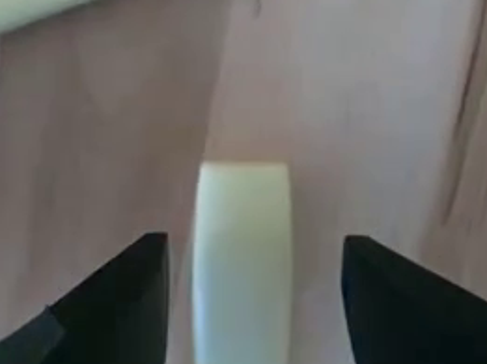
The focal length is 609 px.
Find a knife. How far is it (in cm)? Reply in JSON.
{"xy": [243, 312], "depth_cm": 12.6}
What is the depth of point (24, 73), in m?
0.123
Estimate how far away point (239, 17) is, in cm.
12.5
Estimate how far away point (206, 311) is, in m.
0.127
